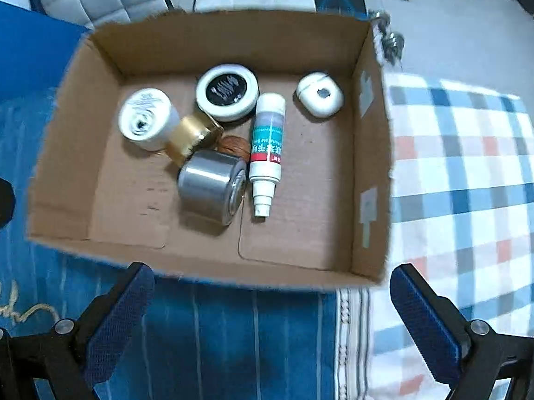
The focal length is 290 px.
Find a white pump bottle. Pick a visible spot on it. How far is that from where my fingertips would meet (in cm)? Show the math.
Where the fingertips would meet: pixel (273, 262), depth ≈ 12.9 cm
White pump bottle: pixel (267, 151), depth ≈ 29.4 cm
Forward = object depth - fingertip depth = 29.4 - 12.9 = 16.5 cm
Right of the fingertips ≈ -0.5 cm
Down from the fingertips ≈ -6.9 cm
Distance = sqrt(forward^2 + right^2 + down^2) = sqrt(16.5^2 + (-0.5)^2 + (-6.9)^2) = 17.9 cm
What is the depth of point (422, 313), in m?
0.08
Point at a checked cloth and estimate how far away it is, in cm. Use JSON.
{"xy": [460, 166], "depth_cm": 31.4}
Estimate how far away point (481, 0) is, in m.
1.35
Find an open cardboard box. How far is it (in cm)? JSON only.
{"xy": [64, 156], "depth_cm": 26.8}
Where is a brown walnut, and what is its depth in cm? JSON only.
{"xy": [234, 146], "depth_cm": 30.9}
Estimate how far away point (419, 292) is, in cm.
8.3
